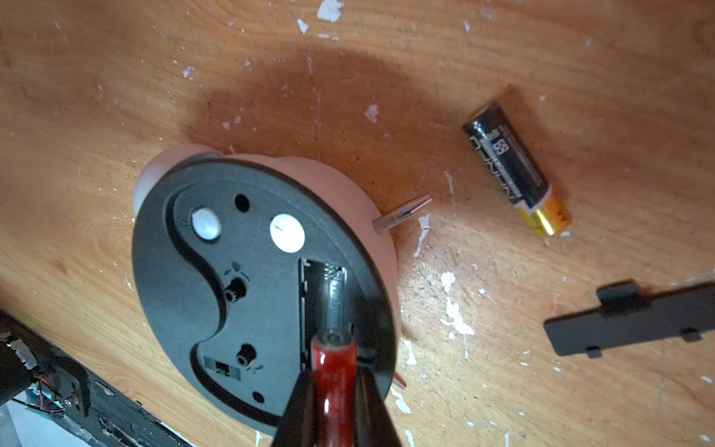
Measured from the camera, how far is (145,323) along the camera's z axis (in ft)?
0.771

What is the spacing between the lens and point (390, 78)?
12.3 cm

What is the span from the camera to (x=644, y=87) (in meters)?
0.103

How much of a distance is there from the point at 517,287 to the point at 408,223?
0.174 ft

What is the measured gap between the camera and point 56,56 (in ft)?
0.567

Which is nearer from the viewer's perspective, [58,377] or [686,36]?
[686,36]

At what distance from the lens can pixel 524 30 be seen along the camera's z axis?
10.6 centimetres

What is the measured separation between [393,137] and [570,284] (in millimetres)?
93

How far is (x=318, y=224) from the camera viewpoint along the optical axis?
3.72 inches

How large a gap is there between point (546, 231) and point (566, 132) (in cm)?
3.4

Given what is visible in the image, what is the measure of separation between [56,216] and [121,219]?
83 mm

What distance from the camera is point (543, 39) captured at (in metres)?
0.106

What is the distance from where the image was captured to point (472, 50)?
0.112m

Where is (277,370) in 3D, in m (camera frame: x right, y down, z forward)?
(-0.034, 0.057, 0.123)

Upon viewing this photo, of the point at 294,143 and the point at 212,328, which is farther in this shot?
the point at 294,143

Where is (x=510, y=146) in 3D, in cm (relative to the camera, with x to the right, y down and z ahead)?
(5.3, -2.5, 10.7)

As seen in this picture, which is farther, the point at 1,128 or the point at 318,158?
the point at 1,128

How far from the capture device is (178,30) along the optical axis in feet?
0.470

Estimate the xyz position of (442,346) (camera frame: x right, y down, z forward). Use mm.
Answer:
(43, 59, 157)

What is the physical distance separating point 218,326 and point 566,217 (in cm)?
13.9

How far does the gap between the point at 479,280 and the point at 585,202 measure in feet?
0.162

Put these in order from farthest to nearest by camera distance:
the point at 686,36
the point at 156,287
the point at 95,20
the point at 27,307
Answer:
the point at 27,307
the point at 95,20
the point at 156,287
the point at 686,36

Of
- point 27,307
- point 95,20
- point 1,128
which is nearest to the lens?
point 95,20
